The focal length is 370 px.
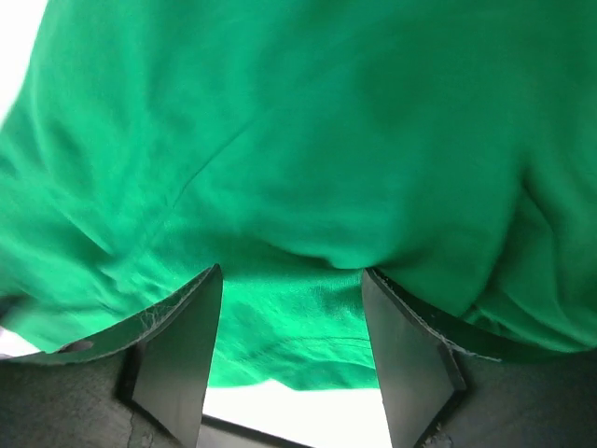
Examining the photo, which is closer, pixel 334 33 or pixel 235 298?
pixel 334 33

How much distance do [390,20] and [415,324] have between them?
0.08 metres

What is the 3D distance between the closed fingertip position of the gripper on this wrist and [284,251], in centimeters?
1.1

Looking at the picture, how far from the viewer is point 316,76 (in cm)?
10.9

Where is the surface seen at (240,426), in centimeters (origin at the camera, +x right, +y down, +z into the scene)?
(-5.8, 20.5, 37.0)

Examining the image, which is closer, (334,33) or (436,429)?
(436,429)

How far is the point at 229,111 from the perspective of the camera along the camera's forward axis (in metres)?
0.13

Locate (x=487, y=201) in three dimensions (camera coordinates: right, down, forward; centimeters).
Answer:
(5.9, -0.7, 11.2)

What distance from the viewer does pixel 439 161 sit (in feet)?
0.36

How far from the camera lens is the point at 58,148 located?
174 millimetres

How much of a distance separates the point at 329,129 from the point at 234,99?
0.04 m

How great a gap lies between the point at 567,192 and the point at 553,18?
0.04 m

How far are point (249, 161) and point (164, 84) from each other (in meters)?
0.04

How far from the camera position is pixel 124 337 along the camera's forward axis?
0.08 m

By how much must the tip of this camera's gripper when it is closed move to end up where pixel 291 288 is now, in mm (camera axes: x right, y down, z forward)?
(0, 7, 9)

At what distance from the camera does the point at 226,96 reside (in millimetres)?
125

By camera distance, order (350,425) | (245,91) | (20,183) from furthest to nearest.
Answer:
1. (350,425)
2. (20,183)
3. (245,91)

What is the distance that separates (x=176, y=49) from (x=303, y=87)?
4.6cm

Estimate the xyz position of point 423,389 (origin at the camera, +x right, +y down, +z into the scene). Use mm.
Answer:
(28, 36, 80)

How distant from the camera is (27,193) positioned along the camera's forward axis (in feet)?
0.70

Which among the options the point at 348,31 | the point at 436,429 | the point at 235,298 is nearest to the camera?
the point at 436,429

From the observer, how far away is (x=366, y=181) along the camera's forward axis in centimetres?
12.3

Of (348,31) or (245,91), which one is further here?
(245,91)

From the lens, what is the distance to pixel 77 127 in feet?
0.54

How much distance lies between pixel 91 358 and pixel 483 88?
0.11m

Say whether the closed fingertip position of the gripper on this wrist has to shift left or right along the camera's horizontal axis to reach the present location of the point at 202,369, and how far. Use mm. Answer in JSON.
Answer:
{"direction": "left", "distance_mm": 28}

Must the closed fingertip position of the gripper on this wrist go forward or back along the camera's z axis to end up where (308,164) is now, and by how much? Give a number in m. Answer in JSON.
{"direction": "back", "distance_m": 0.022}
